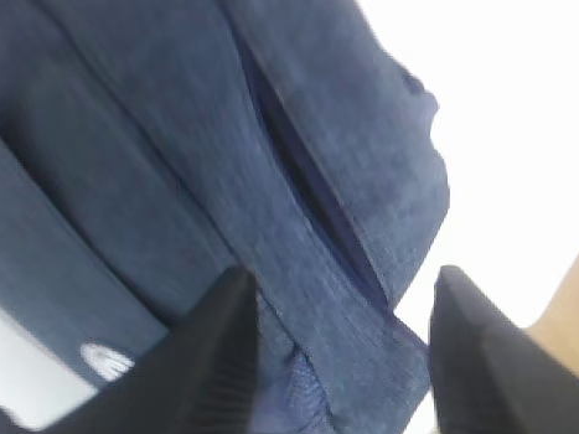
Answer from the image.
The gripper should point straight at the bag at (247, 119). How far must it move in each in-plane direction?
left by 1.1 in and up by 0.6 in

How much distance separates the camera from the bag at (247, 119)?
roughly 7.3 in

